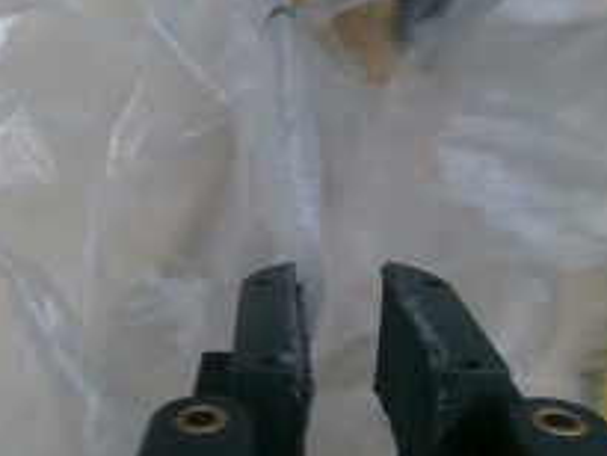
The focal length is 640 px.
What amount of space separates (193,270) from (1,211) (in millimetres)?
54

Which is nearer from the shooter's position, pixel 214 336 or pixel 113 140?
pixel 214 336

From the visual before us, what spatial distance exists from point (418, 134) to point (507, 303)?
0.052 meters

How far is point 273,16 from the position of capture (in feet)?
0.617

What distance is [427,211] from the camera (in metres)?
0.165

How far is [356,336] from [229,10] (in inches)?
4.25

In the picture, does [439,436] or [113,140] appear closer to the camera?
[439,436]

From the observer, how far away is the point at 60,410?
122 millimetres

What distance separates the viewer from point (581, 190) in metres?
0.170

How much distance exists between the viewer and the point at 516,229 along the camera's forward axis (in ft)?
0.541

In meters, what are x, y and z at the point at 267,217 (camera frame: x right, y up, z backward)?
(-0.008, 0.002, -0.147)

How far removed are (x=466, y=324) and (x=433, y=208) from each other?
84 mm

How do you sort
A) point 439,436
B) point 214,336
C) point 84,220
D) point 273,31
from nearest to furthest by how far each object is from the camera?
point 439,436 < point 214,336 < point 84,220 < point 273,31

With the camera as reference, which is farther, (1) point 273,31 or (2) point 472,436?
(1) point 273,31

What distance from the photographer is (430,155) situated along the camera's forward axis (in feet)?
0.570

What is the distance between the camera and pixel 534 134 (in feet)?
0.584

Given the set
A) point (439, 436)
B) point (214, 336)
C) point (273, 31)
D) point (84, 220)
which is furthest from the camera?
point (273, 31)

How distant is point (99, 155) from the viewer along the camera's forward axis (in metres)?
0.171

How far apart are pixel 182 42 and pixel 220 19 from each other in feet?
0.045

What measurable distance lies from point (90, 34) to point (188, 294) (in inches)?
3.75

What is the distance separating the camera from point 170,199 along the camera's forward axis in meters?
0.163

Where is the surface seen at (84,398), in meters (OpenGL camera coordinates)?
(-0.044, -0.034, -0.124)

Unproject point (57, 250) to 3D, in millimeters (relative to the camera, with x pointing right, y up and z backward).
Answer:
(-59, -5, -153)
